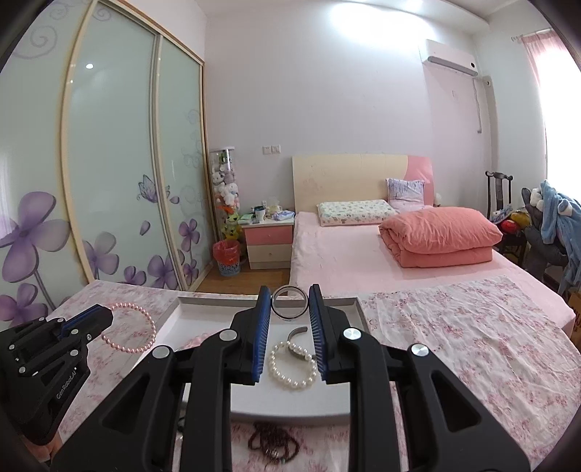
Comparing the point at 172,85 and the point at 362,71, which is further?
the point at 362,71

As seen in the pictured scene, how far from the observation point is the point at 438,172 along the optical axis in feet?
6.68

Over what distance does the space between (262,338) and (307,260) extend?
3.876ft

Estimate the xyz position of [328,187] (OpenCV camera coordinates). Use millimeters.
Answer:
(372, -463, 2103)

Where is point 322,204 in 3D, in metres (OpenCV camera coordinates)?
(0.295, -0.290, 2.037)

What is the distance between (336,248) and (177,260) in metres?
1.18

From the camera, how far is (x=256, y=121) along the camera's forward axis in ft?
6.62

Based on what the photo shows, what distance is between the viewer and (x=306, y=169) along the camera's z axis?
207.6cm

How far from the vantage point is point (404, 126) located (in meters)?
1.92

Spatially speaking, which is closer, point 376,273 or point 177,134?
point 376,273

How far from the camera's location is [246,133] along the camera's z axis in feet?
6.75

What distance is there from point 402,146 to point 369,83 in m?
0.75

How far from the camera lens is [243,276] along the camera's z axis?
6.615 ft

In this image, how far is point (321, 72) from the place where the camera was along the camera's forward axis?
1.81 m

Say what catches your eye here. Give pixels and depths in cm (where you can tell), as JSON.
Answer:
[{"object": "white pearl bracelet", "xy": [292, 367]}, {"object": "dark bangle", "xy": [289, 302]}, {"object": "grey tray", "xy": [203, 305], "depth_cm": 37.3}, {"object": "pink pearl strand", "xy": [136, 329]}]

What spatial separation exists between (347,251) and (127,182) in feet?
4.64

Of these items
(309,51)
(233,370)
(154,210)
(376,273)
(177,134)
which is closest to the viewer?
(233,370)

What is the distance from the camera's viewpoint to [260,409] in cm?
19.8
